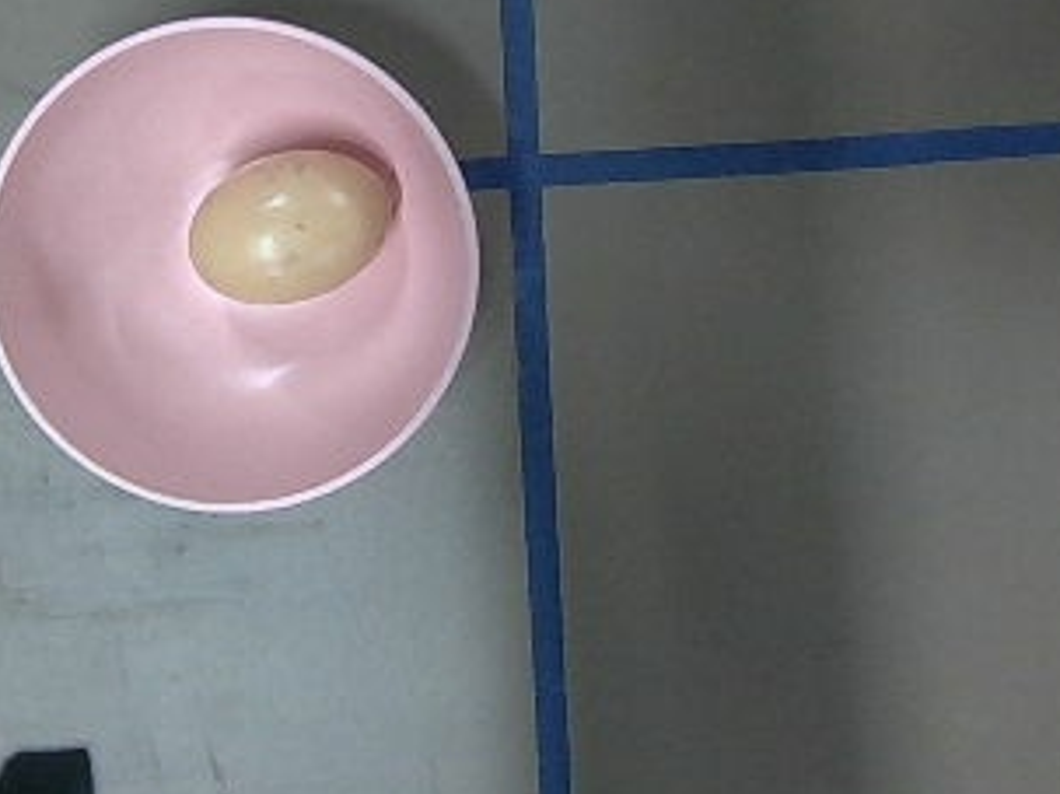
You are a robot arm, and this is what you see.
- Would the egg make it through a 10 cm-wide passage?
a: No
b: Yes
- b: Yes
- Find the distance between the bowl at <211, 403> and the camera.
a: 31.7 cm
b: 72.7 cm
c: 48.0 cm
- c: 48.0 cm
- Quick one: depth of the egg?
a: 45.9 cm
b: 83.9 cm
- a: 45.9 cm
